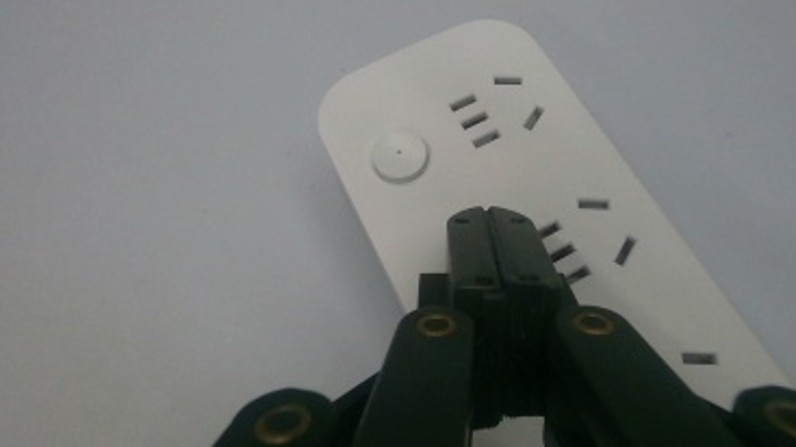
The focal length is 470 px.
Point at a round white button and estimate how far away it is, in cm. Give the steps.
Position in the image: (402, 155)
Opposite edges: (376, 145), (423, 168)
Size in pixels = √((423 - 376)² + (168 - 145)²) = 52 px
Real size ≈ 1.4 cm
Depth = focal length × real size / size in pixels = 470 × 1.4 / 52 = 12.7 cm
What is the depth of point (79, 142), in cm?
16.3
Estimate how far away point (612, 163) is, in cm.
11.9
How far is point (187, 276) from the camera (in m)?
0.145
